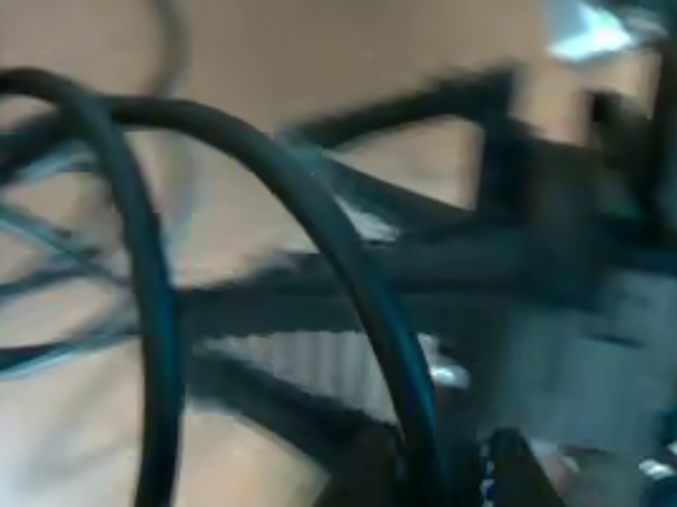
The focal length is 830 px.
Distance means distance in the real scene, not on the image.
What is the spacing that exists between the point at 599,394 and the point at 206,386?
0.08 meters

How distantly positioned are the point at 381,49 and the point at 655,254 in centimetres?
42.6

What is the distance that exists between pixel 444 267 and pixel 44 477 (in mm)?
319

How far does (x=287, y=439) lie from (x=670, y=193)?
90 millimetres

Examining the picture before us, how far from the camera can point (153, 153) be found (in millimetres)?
421

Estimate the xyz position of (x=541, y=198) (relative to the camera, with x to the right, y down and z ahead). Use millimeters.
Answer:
(40, -11, 157)

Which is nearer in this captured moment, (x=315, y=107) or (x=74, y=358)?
(x=74, y=358)

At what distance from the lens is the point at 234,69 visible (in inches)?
17.84

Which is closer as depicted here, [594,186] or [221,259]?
[594,186]

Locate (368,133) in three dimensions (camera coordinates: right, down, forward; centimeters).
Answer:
(1.0, -3.6, 24.7)

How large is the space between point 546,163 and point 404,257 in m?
0.05

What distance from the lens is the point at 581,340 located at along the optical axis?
142 mm

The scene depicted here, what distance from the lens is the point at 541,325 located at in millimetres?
135

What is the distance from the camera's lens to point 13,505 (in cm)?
39.5

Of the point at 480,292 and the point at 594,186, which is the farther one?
the point at 594,186

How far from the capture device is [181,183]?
438 mm

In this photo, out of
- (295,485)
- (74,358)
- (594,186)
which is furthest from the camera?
(295,485)

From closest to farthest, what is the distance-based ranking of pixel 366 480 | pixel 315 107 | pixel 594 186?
pixel 366 480
pixel 594 186
pixel 315 107

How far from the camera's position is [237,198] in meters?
0.47

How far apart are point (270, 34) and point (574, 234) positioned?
1.162 ft

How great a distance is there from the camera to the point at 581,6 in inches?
5.87

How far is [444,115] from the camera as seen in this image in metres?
0.24

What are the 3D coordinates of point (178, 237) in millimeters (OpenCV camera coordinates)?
(-81, -10, 443)
